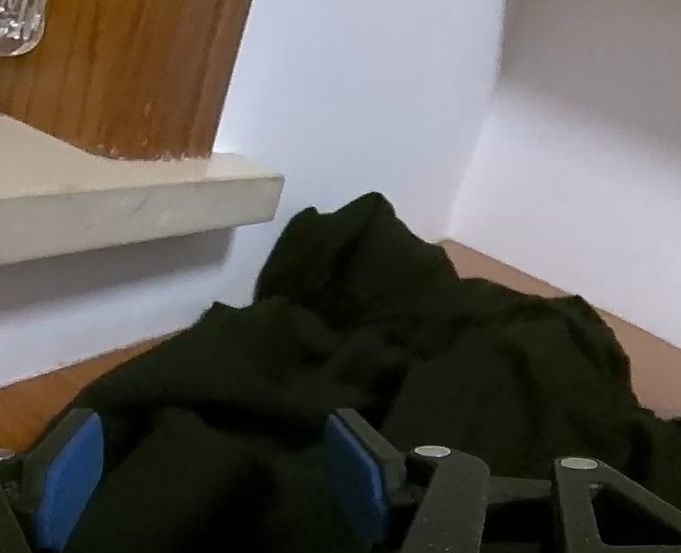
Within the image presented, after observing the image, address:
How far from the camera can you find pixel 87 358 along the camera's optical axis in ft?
1.072

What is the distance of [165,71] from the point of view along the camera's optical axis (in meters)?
0.273

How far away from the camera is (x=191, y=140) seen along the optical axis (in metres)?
0.306

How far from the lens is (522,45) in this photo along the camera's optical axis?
0.784 m

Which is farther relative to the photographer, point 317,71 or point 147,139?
point 317,71

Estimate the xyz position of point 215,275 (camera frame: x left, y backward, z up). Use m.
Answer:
(0.076, -0.407, 0.000)

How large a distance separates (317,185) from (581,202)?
0.447 m

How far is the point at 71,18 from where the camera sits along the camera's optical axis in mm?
258

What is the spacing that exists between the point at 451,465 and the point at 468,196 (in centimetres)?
78.0

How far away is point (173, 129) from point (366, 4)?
22.3 centimetres

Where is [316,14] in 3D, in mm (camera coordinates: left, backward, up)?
(11, -402, 163)

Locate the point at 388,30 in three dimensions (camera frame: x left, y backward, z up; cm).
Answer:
(-4.2, -49.3, 18.7)

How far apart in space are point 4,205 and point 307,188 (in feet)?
0.990

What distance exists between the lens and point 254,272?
0.451 meters

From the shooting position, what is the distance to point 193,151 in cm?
31.0

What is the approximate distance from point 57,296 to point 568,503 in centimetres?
25.8

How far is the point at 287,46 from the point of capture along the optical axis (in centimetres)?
39.0

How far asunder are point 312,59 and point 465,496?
37.2 cm

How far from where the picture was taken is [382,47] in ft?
1.634
